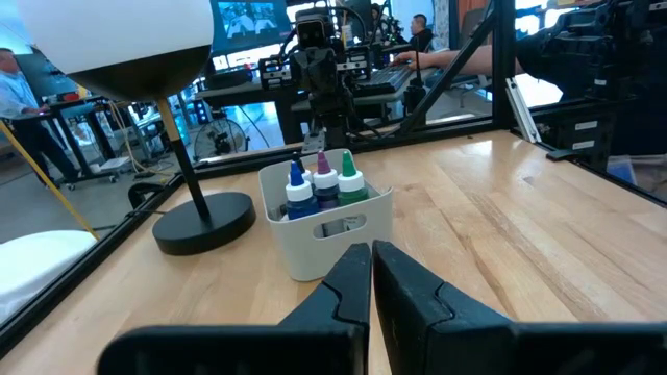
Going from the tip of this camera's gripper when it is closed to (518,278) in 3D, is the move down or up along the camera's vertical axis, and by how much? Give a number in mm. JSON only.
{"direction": "down", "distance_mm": 63}

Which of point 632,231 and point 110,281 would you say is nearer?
point 632,231

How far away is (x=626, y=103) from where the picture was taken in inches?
27.71

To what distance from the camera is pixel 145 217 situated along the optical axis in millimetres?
594

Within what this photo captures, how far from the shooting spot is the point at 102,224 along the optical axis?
2.63 m

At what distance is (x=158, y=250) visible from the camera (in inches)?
19.20

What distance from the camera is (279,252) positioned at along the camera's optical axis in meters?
0.43

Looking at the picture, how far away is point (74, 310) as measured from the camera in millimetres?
388

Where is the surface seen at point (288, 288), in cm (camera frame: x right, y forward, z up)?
(-5.1, 36.3, -10.4)

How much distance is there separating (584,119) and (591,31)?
0.617 ft

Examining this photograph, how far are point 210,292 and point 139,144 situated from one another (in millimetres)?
4066

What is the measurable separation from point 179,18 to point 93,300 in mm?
345

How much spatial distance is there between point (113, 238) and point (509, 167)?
63.8 cm

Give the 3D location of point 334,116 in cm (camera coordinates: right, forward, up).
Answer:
(-0.4, 72.1, 16.1)

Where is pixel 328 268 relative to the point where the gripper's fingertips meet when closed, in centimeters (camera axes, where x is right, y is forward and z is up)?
(-1.8, 24.7, -6.2)

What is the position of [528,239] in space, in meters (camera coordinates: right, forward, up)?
(0.212, 0.368, -0.052)

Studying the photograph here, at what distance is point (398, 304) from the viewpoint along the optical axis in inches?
3.05

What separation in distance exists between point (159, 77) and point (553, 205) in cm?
50.3

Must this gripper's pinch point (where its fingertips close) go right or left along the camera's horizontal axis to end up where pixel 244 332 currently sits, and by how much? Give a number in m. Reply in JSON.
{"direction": "left", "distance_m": 0.020}

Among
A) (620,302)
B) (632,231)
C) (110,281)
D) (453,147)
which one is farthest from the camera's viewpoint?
(453,147)

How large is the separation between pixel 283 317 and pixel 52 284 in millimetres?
320

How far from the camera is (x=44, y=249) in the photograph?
1.08 meters

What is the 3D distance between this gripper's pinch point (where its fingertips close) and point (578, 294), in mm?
277

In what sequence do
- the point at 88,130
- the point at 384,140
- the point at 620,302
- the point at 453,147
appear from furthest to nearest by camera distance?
the point at 88,130
the point at 384,140
the point at 453,147
the point at 620,302

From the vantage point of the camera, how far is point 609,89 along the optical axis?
0.71 m

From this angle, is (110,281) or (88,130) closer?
(110,281)
